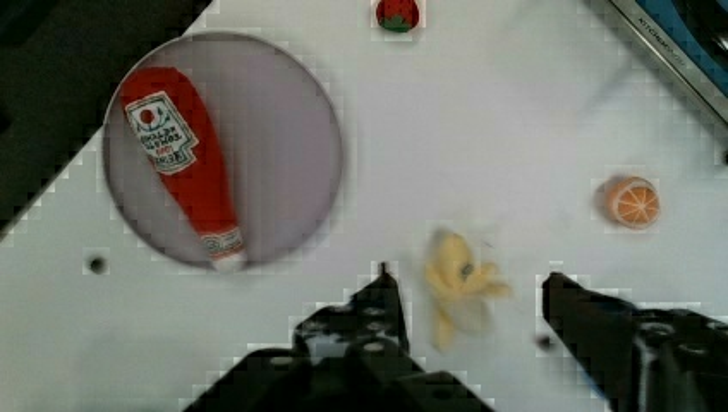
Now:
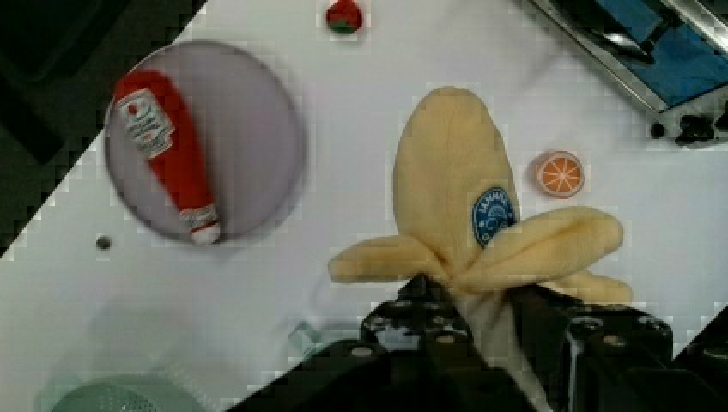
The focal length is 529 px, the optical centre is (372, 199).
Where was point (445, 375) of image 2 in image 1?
on the gripper
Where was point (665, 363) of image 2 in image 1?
on the gripper
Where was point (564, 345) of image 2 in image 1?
on the gripper
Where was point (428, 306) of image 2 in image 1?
on the gripper
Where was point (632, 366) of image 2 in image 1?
on the gripper
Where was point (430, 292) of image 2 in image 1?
on the gripper
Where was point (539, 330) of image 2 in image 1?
on the gripper
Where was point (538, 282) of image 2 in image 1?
moved
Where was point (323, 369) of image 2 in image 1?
on the gripper
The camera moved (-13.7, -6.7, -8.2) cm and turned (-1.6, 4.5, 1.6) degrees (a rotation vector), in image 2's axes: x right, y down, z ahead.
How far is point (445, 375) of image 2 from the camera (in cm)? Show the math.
Match in image 1: it moves with the camera, so can't triangulate
Depth ≈ 9.1 cm
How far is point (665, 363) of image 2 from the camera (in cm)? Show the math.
Match in image 1: it moves with the camera, so can't triangulate
Depth ≈ 10.6 cm
